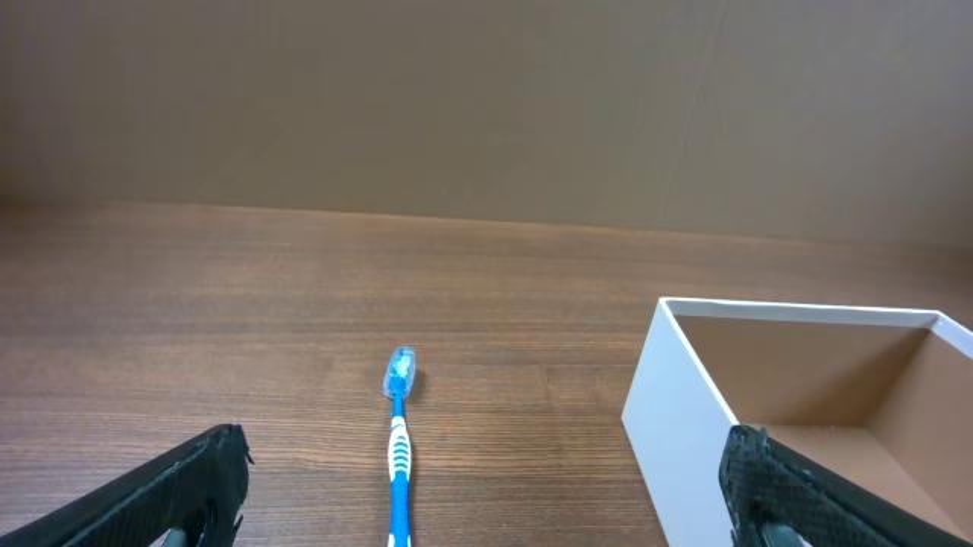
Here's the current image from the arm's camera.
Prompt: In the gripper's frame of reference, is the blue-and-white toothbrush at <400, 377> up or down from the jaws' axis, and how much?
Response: 13.8 centimeters down.

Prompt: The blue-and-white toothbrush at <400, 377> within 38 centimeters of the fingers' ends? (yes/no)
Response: Yes.

